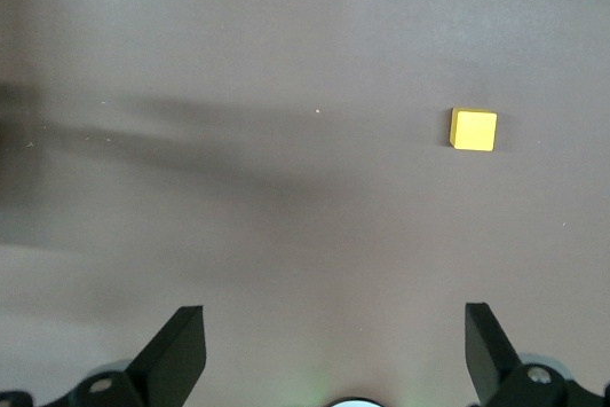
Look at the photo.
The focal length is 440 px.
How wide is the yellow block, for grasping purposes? Approximately 5.7 centimetres
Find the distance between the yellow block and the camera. Approximately 57.2 centimetres
